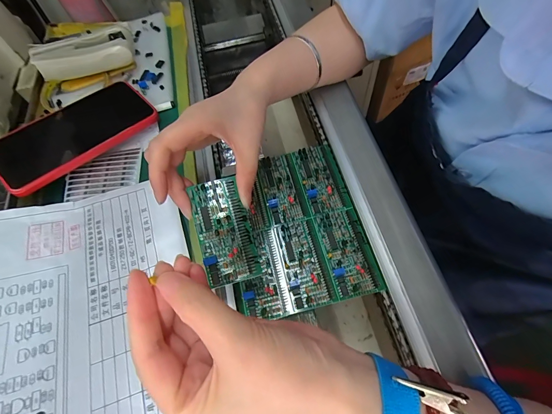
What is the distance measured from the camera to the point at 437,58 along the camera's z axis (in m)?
0.271

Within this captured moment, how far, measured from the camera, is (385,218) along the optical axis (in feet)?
0.933

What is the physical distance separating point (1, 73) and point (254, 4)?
512 mm

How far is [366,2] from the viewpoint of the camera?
305mm

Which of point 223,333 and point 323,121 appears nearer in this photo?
point 223,333

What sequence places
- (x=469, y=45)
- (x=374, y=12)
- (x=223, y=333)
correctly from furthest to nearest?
(x=374, y=12) > (x=469, y=45) > (x=223, y=333)

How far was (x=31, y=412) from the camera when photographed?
0.212m

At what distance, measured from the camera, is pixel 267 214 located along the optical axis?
1.015ft

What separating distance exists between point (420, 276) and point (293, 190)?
14.2 centimetres

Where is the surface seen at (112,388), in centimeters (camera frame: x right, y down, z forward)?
(-11.9, 13.2, 22.4)

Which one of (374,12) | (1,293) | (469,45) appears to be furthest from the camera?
(374,12)

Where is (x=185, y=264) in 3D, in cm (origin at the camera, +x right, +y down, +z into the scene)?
(-4.9, 3.1, 16.6)

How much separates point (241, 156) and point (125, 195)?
0.144m

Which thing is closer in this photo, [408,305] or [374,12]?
[408,305]

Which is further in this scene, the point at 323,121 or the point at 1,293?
the point at 323,121

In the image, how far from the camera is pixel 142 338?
149 millimetres

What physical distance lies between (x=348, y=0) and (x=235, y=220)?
0.845 ft

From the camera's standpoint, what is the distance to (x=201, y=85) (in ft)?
1.347

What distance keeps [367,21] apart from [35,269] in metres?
0.393

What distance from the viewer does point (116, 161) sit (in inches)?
13.40

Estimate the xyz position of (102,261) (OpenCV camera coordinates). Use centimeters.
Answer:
(-15.7, 4.9, 28.0)

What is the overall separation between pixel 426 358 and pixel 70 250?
0.318 meters

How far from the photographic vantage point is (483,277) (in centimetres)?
38.2
